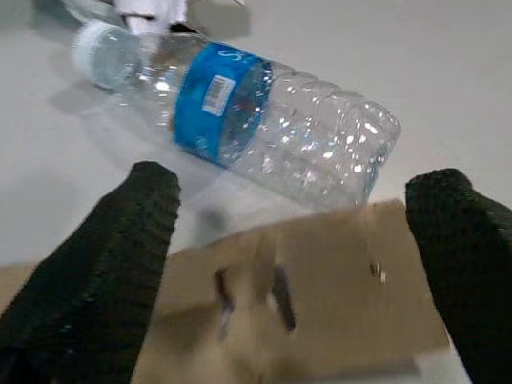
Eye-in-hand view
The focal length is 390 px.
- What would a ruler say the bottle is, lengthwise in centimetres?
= 15.2
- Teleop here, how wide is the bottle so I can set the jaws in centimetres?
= 4.9
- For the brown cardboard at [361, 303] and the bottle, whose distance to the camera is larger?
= bottle
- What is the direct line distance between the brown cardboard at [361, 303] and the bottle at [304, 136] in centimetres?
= 6.8
